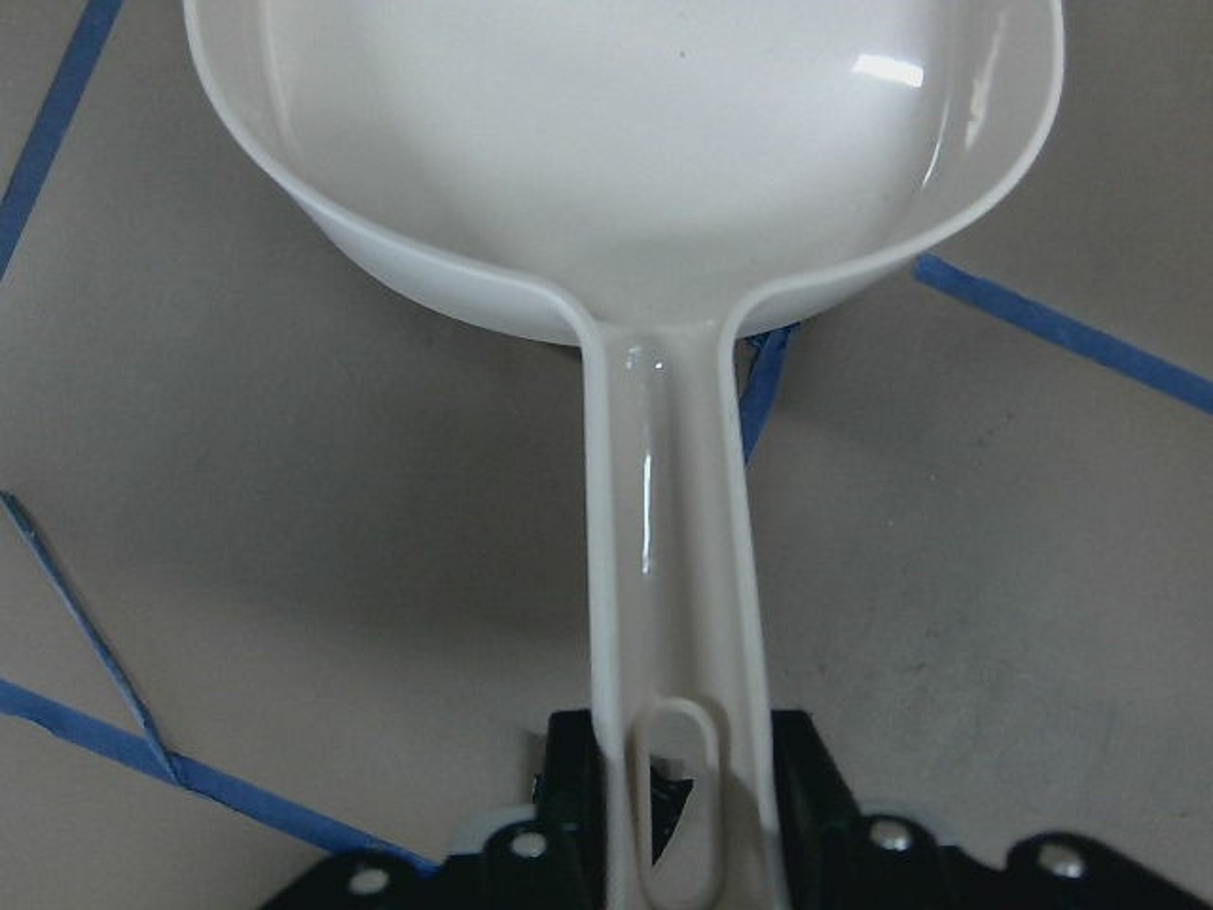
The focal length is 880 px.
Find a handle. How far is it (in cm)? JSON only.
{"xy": [675, 630], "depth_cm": 15.3}
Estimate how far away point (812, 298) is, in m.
0.192
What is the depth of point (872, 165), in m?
0.221
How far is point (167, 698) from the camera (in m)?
0.277
